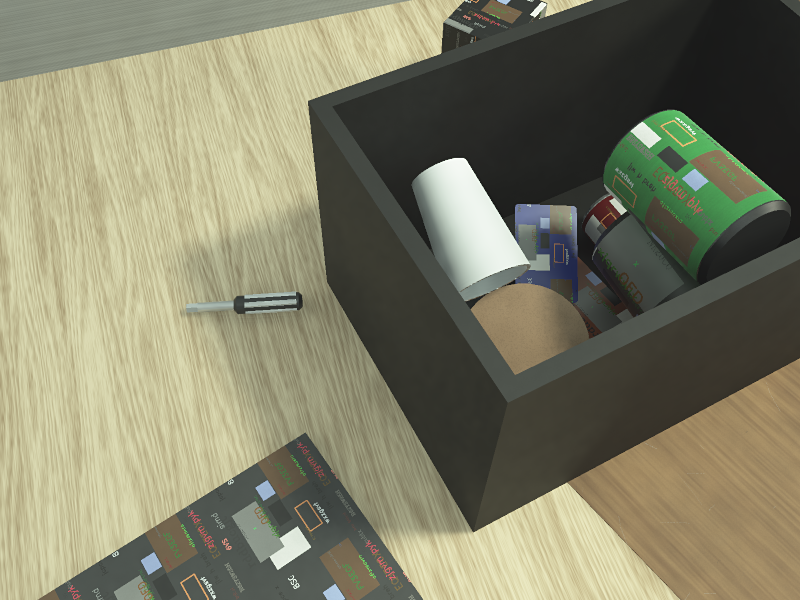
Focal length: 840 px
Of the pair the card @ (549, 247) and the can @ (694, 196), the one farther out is the card.
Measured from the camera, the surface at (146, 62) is 92.2 cm away.
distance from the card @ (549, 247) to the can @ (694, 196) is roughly 19.9 cm
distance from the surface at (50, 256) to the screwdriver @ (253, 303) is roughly 20.5 cm
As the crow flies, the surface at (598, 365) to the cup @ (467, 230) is 16.9 cm.
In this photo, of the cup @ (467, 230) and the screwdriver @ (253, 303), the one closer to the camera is the cup.
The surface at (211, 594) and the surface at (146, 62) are 58.7 cm apart.
